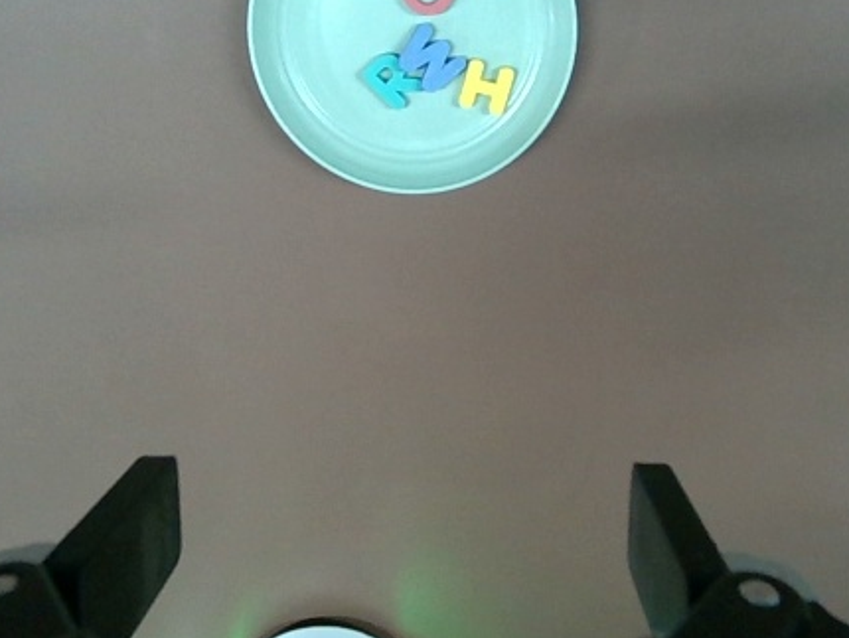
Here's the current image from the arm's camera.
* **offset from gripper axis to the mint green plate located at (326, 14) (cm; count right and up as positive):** -7, 16
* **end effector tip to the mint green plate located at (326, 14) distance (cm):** 37
